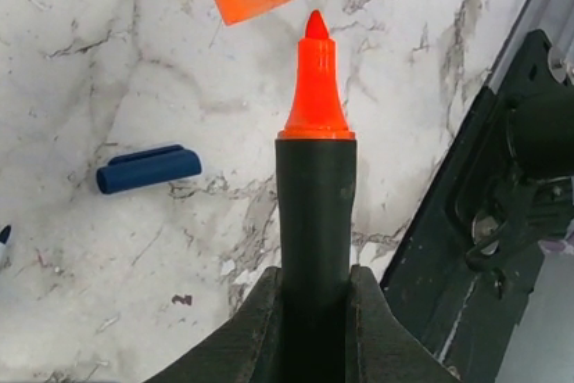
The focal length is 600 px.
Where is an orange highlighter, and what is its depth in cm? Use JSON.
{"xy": [318, 213], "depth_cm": 11.8}
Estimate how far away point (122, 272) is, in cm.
24.1
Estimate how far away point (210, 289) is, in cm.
26.7
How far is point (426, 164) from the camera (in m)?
0.38
